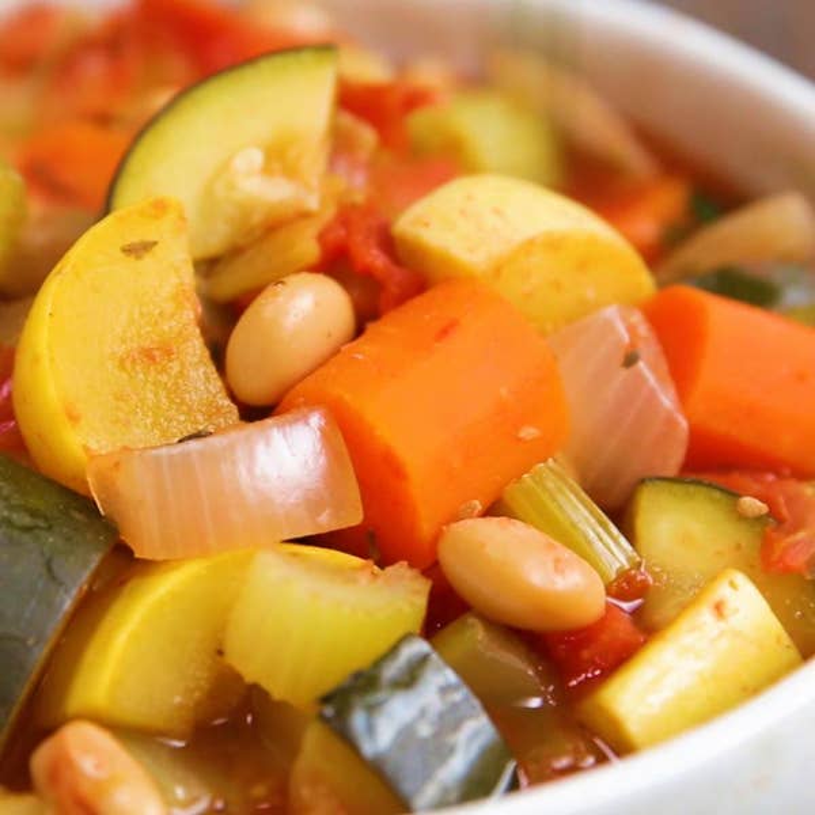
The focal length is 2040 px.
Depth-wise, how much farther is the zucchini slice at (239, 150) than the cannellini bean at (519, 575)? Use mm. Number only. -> 34
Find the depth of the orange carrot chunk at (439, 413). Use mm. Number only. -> 180
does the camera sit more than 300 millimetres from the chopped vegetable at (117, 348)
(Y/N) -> N
